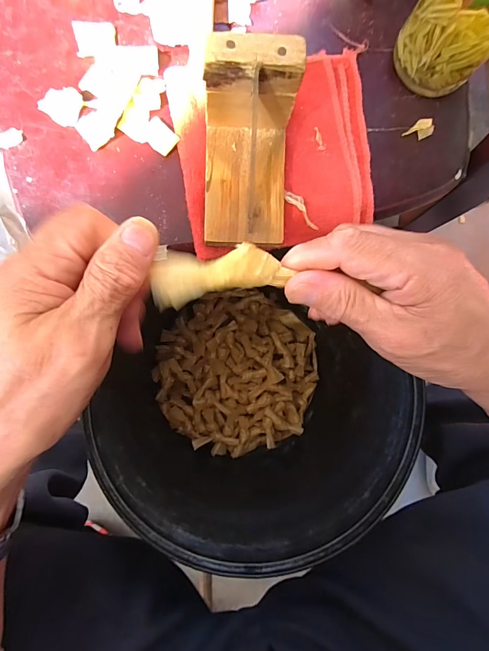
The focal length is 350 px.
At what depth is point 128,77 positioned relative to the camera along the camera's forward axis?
0.887 feet

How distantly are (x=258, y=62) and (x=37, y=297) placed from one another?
0.588 ft

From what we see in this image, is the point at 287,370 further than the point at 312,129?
Yes

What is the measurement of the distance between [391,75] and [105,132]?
244mm

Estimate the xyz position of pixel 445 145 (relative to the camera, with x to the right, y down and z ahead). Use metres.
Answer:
(0.174, -0.156, 0.298)

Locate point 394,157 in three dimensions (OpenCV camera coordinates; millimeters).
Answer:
(127, -143, 294)

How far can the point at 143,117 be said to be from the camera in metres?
0.28

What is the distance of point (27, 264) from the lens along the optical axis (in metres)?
0.14

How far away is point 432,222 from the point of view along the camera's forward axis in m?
0.41

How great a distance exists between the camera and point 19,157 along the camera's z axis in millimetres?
268

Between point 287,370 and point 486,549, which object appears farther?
point 287,370

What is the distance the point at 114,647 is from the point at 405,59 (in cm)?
52.9

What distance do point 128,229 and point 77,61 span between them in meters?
0.22

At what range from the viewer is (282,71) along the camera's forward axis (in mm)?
205

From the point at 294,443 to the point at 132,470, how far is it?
0.29 meters

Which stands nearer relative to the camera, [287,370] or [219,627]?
[219,627]

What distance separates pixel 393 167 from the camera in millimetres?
293

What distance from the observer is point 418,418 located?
33.2 cm

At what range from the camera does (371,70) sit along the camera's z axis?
29.1 cm

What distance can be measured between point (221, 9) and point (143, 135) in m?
0.12

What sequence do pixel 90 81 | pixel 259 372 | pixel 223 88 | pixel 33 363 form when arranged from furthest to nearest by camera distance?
pixel 259 372
pixel 90 81
pixel 223 88
pixel 33 363

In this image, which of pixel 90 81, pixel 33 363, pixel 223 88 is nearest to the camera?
pixel 33 363

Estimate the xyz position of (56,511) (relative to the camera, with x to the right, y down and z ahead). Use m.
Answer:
(-0.163, 0.162, 0.299)
